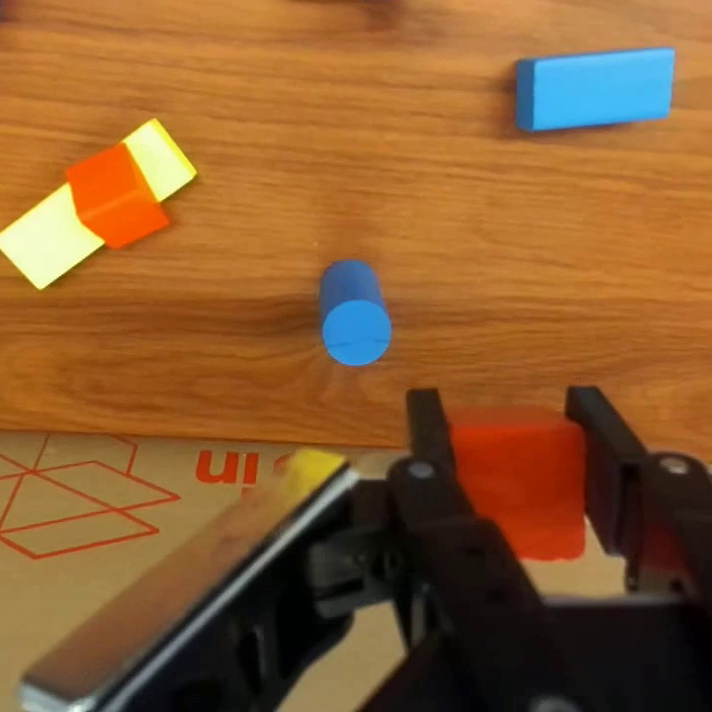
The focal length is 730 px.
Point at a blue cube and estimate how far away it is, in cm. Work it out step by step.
Pixel: (603, 87)
Edges: (592, 54), (598, 125)
Size in the image = √((598 - 592)² + (125 - 54)²) = 71 px
True size ≈ 2.8 cm
Depth = focal length · true size / size in the image = 730 · 2.8 / 71 = 28.8 cm
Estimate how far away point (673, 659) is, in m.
0.087
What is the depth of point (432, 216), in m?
0.341
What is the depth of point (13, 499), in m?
0.348
